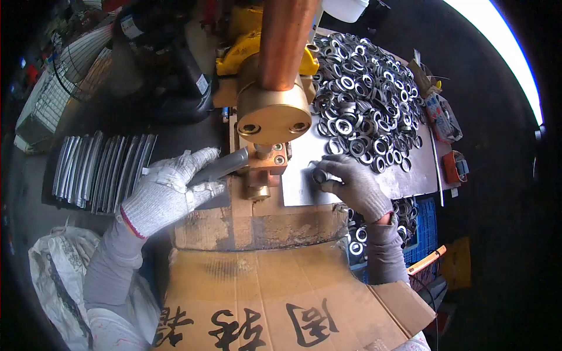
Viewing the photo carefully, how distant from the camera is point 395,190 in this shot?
50.4 centimetres

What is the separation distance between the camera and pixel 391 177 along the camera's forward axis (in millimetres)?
516

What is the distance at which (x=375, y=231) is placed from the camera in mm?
308

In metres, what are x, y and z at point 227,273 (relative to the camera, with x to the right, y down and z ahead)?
(-0.093, 0.206, 0.316)

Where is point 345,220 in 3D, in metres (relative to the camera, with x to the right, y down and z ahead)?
(0.193, 0.127, 0.444)

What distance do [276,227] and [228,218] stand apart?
116mm

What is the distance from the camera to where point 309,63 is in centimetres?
13.3

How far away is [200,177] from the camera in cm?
27.1

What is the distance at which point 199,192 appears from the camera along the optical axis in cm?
24.6

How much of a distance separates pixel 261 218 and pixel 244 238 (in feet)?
0.21

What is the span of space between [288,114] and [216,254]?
379 millimetres

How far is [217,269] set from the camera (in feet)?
1.07

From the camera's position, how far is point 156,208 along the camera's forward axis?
0.648 feet

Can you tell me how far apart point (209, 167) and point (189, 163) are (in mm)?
50

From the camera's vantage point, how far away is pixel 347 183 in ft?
1.11

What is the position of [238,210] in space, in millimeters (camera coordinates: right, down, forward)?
(-82, 90, 411)
